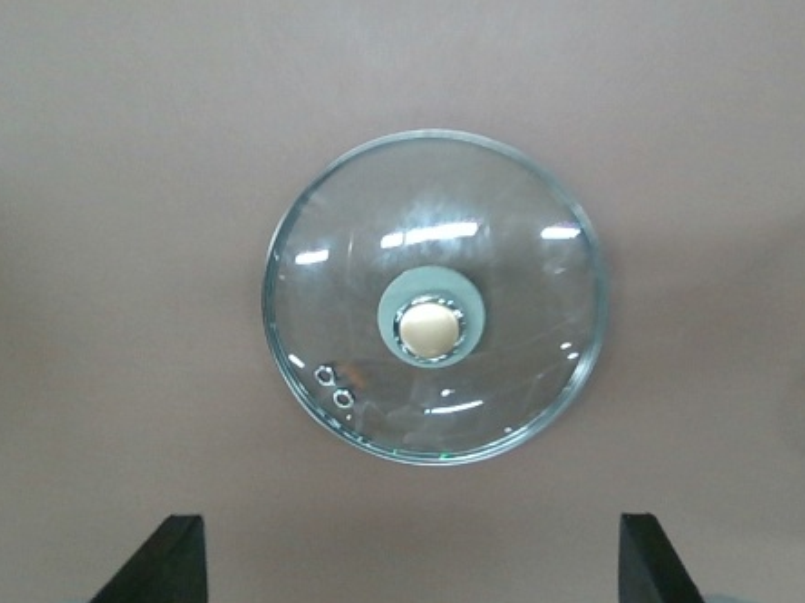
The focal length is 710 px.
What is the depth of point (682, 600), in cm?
11.5
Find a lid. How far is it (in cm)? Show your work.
Location: (436, 276)
Opposite edges: (315, 418), (553, 180)
Size in the image = √((553 - 315)² + (418 - 180)²) = 337 px
Physical size ≈ 24.0 cm
Distance = focal length × physical size / size in the image = 710 × 24.0 / 337 = 50.6 cm
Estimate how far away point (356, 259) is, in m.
0.487
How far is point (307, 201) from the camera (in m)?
0.479
